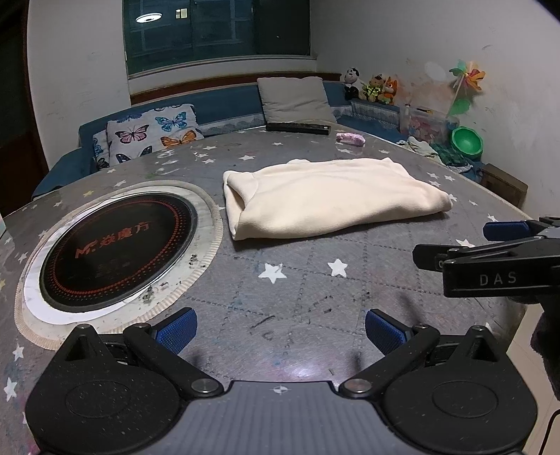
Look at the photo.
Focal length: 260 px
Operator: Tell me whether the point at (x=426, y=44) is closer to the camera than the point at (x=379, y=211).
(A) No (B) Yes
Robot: A
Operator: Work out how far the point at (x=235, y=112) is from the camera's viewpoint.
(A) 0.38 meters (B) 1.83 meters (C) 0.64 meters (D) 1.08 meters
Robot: B
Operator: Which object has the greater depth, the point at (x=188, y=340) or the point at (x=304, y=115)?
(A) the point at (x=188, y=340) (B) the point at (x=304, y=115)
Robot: B
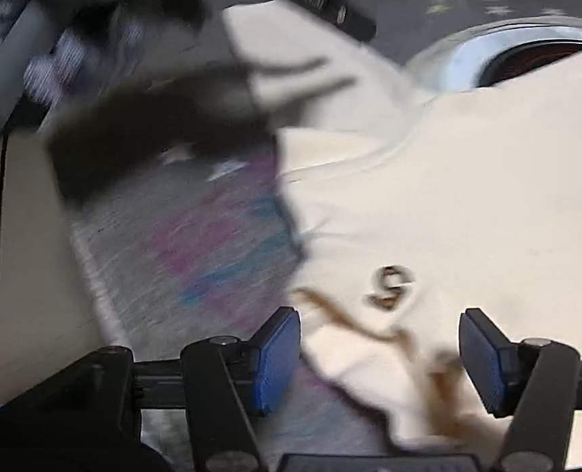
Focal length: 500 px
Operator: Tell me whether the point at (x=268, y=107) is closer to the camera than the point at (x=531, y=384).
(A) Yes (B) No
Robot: B
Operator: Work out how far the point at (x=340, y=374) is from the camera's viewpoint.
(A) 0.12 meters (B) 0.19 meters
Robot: B
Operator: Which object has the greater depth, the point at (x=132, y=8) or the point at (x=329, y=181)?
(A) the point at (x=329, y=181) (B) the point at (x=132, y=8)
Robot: A
